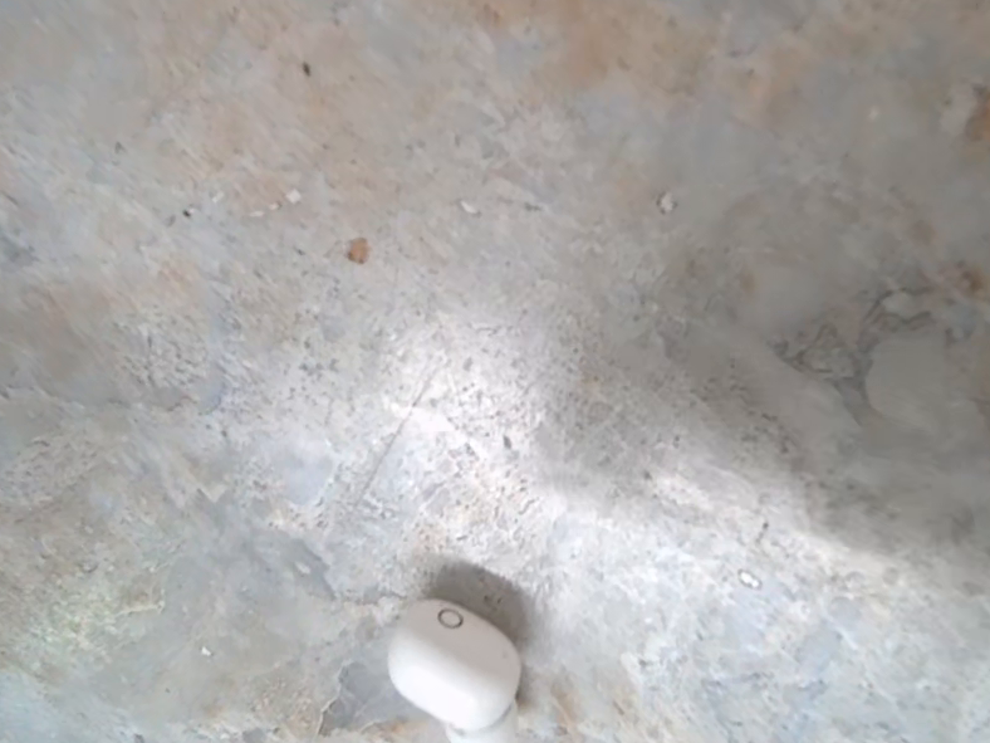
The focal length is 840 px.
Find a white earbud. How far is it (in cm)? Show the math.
Position in the image: (454, 664)
Opposite edges: (404, 614), (513, 726)
Span in the image = sqrt((513 - 404)**2 + (726 - 614)**2) = 156 px
Actual span ~ 2.6 cm
Depth = focal length * actual span / span in the image = 840 * 2.6 / 156 = 14.0 cm
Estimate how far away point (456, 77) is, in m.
0.117
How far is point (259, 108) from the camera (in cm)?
12.6
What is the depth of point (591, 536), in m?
0.134
